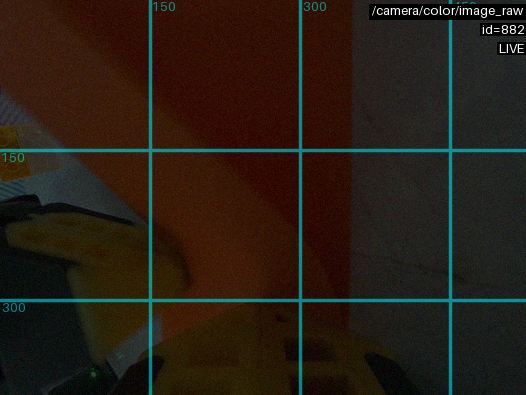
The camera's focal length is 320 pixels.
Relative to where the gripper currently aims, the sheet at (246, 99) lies 4mm left and 62mm up.
